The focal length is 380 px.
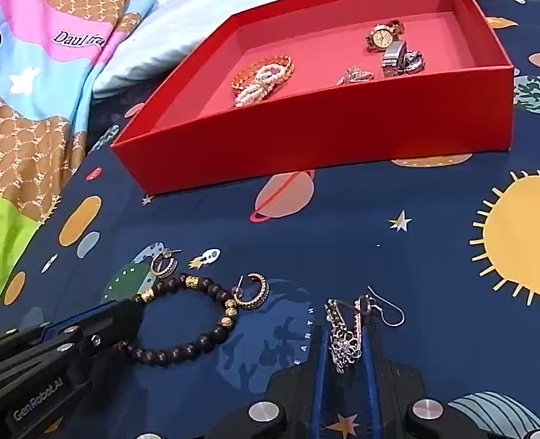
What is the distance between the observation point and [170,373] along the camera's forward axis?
16.5 cm

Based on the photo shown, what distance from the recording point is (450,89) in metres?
0.150

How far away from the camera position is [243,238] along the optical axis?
0.203m

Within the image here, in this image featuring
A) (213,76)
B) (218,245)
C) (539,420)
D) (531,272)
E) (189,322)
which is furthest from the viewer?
(213,76)

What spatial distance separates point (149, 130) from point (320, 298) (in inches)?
7.43

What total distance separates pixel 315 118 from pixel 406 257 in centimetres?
8.2

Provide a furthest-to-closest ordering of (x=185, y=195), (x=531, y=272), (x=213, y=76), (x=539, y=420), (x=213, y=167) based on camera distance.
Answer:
(x=213, y=76), (x=185, y=195), (x=213, y=167), (x=531, y=272), (x=539, y=420)

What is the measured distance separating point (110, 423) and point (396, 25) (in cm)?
36.5

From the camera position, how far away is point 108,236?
26.5 centimetres

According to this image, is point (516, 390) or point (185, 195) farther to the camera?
point (185, 195)

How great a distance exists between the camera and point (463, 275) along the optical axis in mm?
137

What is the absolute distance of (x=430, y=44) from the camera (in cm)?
27.2

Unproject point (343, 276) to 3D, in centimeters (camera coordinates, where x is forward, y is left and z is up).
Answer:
(16.1, -3.2, -2.5)

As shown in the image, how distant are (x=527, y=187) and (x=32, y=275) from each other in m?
0.370

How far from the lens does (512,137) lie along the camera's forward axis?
170mm

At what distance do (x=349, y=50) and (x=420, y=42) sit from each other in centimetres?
6.3

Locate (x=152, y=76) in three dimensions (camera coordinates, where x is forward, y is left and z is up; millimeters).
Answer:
(472, 165, 192)

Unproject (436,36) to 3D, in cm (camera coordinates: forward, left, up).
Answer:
(27.8, -13.6, 16.2)

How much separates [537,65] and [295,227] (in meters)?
0.210

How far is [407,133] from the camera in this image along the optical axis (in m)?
0.178

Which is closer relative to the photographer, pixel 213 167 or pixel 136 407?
pixel 136 407

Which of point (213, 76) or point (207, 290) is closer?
point (207, 290)

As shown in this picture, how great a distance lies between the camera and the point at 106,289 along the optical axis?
22.5 centimetres
